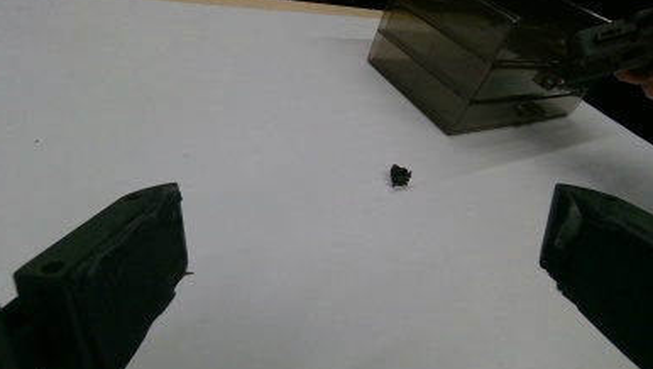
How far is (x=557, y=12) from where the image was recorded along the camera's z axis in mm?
418

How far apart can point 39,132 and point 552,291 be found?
1.009ft

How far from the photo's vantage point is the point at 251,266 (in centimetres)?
17.6

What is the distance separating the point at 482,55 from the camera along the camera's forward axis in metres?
0.283

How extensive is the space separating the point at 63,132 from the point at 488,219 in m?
0.268

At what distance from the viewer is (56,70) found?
24.1 centimetres

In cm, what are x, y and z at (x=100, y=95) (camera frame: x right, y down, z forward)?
(-14.2, -5.6, 23.5)

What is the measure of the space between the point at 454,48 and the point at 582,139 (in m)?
0.223

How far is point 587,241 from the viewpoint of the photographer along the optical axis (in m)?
0.075

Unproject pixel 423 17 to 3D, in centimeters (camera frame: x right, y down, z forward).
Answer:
(8.6, -14.7, 32.3)

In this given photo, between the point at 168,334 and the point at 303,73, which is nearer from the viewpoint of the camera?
the point at 168,334

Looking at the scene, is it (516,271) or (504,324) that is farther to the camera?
(516,271)

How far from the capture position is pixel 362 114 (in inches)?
12.21

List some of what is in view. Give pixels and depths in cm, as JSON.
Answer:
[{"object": "box", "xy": [477, 65], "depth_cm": 28.9}]

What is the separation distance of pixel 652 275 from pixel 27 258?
0.199m

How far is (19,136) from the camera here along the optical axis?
0.636ft

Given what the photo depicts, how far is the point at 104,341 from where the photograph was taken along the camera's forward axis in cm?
6.1
